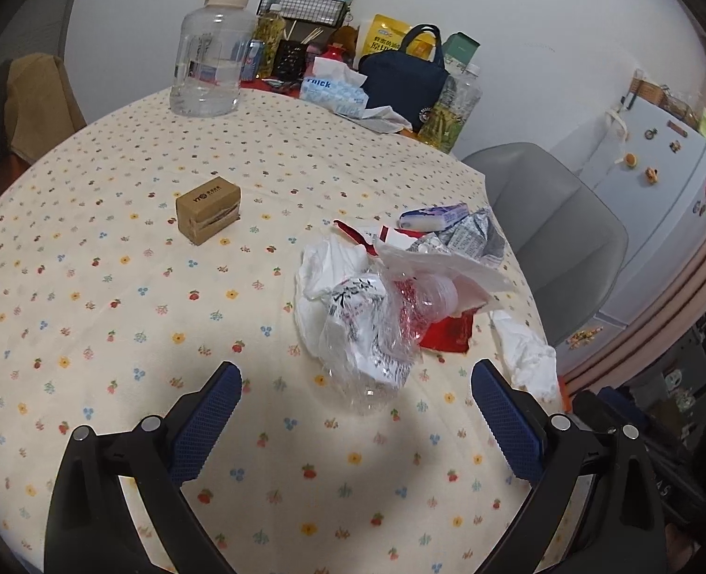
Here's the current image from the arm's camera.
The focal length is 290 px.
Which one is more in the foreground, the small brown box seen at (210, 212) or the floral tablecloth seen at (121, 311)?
the floral tablecloth

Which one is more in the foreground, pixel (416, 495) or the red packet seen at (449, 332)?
pixel (416, 495)

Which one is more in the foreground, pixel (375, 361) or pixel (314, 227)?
pixel (375, 361)

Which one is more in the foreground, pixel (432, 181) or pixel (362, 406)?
pixel (362, 406)

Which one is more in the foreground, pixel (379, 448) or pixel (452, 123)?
pixel (379, 448)

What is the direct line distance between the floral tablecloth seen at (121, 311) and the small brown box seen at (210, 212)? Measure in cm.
about 9.2 cm

